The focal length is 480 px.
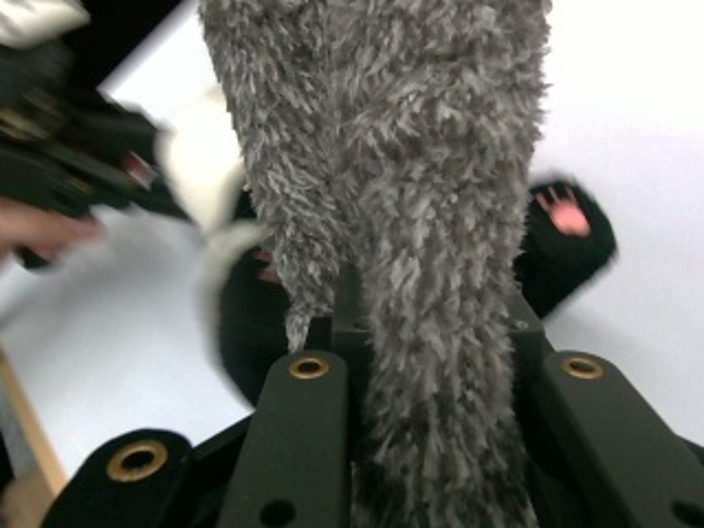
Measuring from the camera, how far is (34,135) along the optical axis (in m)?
0.247

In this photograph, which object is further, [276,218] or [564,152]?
[564,152]

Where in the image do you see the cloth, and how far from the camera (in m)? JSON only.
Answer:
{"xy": [408, 166], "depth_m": 0.072}

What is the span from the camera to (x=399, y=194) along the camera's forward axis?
73 mm

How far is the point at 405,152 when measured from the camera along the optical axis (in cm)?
7.2

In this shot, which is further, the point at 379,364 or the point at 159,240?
the point at 159,240

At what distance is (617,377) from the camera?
0.068 metres

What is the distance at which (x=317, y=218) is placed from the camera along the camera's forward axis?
10.3cm

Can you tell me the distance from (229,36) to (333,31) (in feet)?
0.082

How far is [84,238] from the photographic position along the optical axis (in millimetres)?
280

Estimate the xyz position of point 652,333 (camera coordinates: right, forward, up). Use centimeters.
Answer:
(14.6, 22.3, -3.4)

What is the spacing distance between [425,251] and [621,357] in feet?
0.656

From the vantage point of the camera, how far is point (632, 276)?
237mm

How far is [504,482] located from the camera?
2.77 inches

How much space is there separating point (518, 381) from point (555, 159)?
0.236 m

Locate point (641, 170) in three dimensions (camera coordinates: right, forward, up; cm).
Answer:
(16.1, 25.7, 5.2)

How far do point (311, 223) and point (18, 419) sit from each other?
0.373 metres

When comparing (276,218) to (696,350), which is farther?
(696,350)
